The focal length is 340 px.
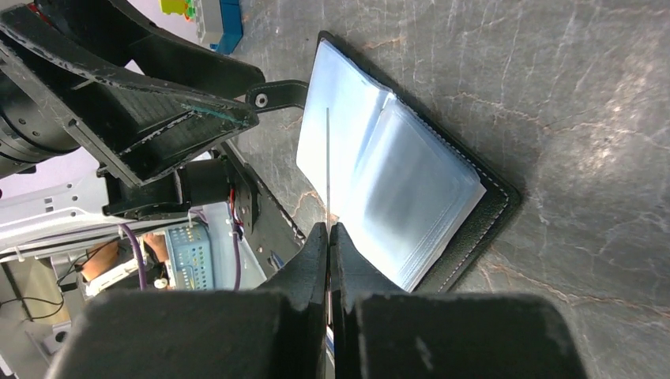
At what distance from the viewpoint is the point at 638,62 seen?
89mm

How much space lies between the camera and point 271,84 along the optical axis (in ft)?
0.782

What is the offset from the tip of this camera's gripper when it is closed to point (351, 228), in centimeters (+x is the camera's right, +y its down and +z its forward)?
(1.3, 0.7, 6.5)

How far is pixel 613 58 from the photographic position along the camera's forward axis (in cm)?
9.3

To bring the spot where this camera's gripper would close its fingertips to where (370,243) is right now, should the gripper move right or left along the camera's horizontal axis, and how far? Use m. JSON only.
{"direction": "right", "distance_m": 0.023}

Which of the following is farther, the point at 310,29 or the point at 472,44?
the point at 310,29

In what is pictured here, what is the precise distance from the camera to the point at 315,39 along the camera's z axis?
234mm

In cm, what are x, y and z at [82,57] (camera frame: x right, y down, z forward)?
(-12.4, -6.6, 16.7)

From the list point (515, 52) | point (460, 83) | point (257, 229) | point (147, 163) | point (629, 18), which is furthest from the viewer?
point (257, 229)

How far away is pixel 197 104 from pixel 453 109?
136 millimetres

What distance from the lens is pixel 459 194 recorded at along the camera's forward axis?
136mm

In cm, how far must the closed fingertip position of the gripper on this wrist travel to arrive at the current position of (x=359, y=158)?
6.0

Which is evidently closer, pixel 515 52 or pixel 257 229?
pixel 515 52

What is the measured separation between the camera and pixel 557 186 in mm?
112

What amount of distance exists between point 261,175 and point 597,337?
0.334 m

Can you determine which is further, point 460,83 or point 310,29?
point 310,29

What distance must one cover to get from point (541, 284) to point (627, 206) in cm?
4.0

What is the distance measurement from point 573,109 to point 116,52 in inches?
10.10

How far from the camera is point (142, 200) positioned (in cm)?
39.4

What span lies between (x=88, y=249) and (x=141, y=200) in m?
0.474

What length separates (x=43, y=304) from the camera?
28.28 inches

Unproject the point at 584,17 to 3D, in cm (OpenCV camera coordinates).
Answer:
(7.2, -5.0, 9.8)

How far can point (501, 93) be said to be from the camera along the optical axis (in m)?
0.123

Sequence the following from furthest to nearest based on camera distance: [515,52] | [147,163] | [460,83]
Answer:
[147,163]
[460,83]
[515,52]

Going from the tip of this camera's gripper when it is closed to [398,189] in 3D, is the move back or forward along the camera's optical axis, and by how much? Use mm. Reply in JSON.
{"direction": "forward", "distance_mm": 21}

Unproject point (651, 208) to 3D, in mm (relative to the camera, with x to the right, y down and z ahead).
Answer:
(86, 5, 92)

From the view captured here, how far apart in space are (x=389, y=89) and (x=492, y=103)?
0.056 m
